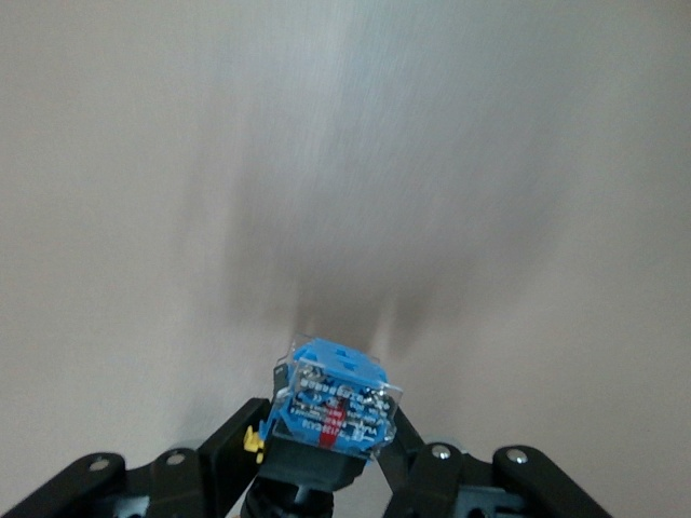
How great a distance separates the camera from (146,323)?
193 mm

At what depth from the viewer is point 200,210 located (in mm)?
188

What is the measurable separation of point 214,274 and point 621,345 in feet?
0.627

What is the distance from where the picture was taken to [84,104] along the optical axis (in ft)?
0.602

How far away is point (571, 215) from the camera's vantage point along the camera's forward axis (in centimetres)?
18.7

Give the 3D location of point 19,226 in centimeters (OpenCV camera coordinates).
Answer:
(-15.0, -1.6, 18.9)

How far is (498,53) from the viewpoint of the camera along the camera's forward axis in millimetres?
180

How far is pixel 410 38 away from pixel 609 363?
0.173m

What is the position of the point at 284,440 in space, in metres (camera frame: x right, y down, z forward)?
(-0.017, 0.049, 0.114)

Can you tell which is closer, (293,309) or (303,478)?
(303,478)

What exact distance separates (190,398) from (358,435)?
114 mm

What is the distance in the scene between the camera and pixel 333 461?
0.372 feet

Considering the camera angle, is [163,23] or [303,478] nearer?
[303,478]

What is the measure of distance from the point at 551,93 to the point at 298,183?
4.65 inches

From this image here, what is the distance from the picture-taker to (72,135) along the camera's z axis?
0.185m

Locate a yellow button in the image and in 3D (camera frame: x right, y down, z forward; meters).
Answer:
(253,440), at (-0.029, 0.056, 0.129)

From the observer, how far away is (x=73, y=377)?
0.196 metres

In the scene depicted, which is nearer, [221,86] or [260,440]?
[260,440]
